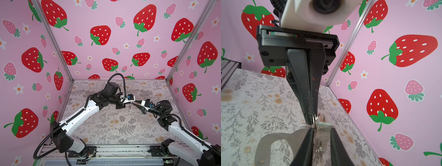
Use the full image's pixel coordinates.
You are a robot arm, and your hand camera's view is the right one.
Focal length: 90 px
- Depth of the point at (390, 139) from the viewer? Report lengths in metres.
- 0.527m
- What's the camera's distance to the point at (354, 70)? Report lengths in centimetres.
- 78.2cm
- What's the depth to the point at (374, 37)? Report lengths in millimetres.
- 695mm
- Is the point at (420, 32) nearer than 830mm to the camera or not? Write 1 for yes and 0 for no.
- 1
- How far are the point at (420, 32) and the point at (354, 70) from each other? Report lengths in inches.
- 15.9in
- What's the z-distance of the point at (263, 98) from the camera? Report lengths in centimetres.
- 43.4cm
